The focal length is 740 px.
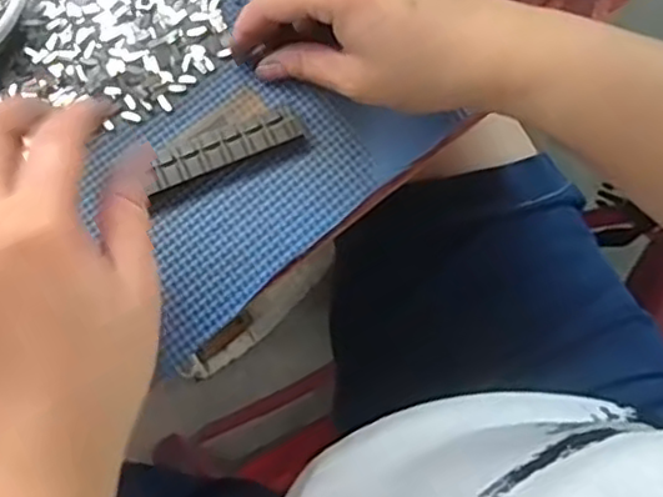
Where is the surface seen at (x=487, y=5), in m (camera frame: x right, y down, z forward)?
(0.065, -0.104, 0.323)

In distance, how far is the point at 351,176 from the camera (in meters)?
0.377

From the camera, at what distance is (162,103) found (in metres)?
0.363

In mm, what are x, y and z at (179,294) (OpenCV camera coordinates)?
(-72, 21, 347)

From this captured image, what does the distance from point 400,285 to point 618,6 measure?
20.6cm

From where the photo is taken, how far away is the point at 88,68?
0.353m

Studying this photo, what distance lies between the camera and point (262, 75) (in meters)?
0.369

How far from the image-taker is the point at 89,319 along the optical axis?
0.239 meters

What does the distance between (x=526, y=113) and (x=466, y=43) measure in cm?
4.2

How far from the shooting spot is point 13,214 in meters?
0.232

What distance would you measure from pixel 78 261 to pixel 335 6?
0.160m

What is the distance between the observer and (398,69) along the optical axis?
319mm

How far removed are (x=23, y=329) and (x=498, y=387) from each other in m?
0.328

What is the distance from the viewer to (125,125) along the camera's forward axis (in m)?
0.357

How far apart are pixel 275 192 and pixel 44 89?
0.129 m

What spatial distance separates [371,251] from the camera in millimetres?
505

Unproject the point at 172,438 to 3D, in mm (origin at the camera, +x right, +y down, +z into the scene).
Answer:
(-230, 265, 1075)

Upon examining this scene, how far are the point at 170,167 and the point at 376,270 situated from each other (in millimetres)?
195
